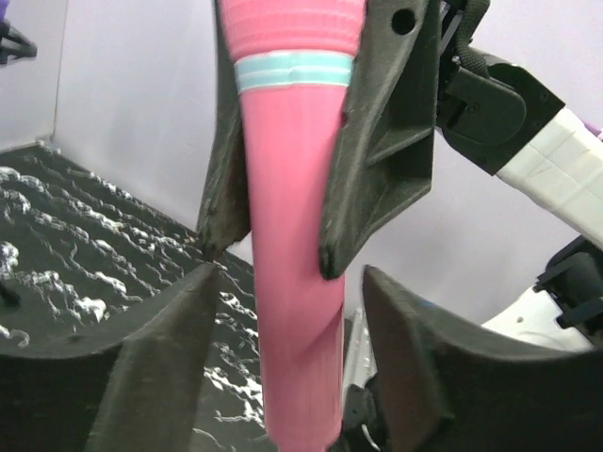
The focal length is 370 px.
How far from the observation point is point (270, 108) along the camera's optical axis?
0.344 ft

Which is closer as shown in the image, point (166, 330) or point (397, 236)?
point (166, 330)

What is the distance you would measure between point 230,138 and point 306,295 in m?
0.055

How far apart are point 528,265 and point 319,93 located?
25.97 inches

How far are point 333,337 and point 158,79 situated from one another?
668 millimetres

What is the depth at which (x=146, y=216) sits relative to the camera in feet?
2.335

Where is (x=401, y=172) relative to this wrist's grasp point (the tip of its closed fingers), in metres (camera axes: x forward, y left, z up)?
(0.002, -0.046, 0.041)

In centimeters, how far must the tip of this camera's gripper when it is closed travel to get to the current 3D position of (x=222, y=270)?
55.6

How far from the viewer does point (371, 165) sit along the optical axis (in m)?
0.121

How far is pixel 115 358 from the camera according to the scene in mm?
62

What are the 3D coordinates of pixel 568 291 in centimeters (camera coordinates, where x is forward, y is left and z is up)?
(34.6, -26.0, -5.9)

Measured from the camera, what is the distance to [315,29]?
100 millimetres

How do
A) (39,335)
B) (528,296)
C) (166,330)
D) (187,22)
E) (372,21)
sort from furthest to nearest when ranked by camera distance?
(187,22), (39,335), (528,296), (372,21), (166,330)

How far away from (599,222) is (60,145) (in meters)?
0.912

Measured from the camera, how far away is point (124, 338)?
0.074 m

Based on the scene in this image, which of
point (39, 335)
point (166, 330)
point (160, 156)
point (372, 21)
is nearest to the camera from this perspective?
point (166, 330)

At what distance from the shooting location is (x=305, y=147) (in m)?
0.106

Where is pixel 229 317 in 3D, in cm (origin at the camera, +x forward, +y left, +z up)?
(60.7, 10.7, -14.6)

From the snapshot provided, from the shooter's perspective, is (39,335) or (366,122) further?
(39,335)

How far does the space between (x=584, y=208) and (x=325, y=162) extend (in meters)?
0.258

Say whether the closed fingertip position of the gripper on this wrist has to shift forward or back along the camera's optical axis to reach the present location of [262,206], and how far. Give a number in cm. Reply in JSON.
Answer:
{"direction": "back", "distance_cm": 3.5}

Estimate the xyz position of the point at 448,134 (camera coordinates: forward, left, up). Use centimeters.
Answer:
(22.6, -9.5, 5.8)

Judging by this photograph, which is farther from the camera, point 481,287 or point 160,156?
point 160,156

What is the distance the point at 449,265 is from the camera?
0.667m

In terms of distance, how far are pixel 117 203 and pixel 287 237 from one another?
2.234 ft

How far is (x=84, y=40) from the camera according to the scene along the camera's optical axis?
670 millimetres

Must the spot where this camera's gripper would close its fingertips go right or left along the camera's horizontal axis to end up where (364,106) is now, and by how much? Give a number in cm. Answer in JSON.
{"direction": "right", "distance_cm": 2.2}
